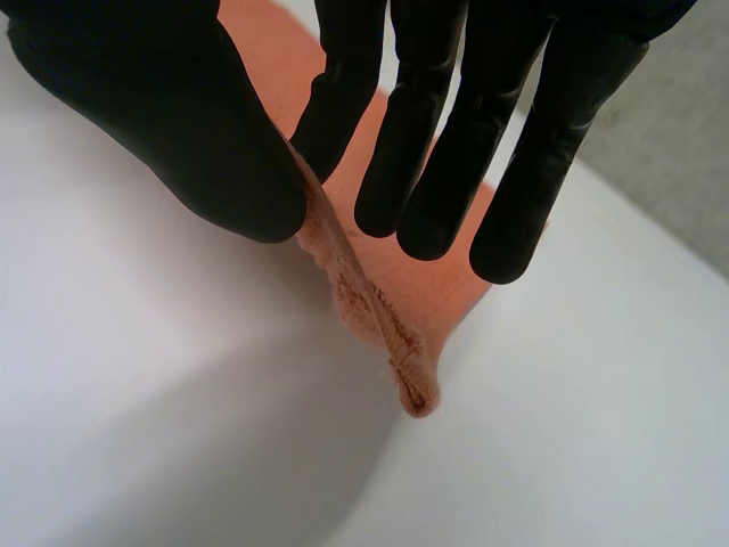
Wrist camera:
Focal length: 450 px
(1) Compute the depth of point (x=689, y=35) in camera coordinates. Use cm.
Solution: 54.8 cm.
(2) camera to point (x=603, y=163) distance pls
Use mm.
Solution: 653 mm.
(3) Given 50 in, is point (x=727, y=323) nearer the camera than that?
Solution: Yes.
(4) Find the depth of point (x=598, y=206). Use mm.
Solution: 581 mm.
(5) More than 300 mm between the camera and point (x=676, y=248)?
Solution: Yes.
